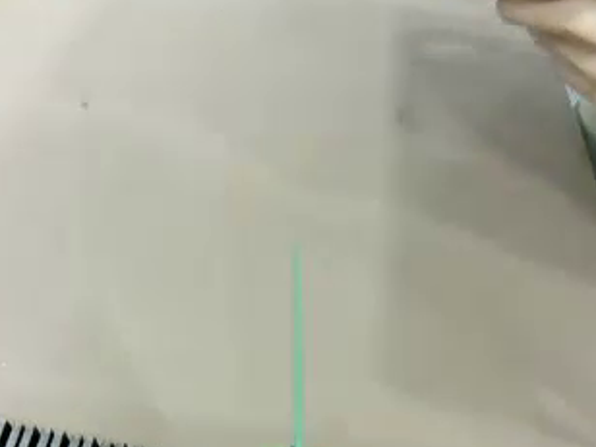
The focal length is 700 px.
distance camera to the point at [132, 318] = 397 millimetres
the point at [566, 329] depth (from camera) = 415 millimetres
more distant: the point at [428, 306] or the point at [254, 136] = the point at [254, 136]
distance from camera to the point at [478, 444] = 354 millimetres
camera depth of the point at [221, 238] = 446 millimetres
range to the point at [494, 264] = 450 millimetres
